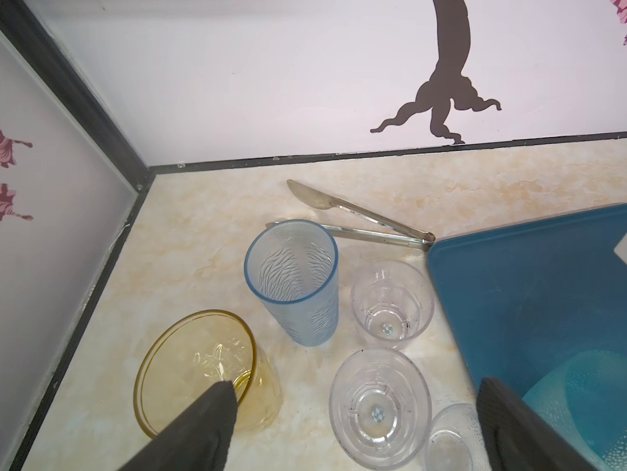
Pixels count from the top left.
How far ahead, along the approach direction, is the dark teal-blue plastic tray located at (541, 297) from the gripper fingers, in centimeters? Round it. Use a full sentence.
The approach depth from the fingertips to the dark teal-blue plastic tray located at (541, 297) is about 23 cm.

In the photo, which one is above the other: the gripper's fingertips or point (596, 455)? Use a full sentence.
In the photo, the gripper's fingertips are above point (596, 455).

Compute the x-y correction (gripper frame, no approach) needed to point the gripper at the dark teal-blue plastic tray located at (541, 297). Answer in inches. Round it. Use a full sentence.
The sideways and vertical offset from the gripper's axis to the dark teal-blue plastic tray located at (541, 297) is 10 in right and 5 in down.

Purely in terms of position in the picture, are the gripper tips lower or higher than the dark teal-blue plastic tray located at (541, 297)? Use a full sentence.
In the picture, the gripper tips appear lower than the dark teal-blue plastic tray located at (541, 297).

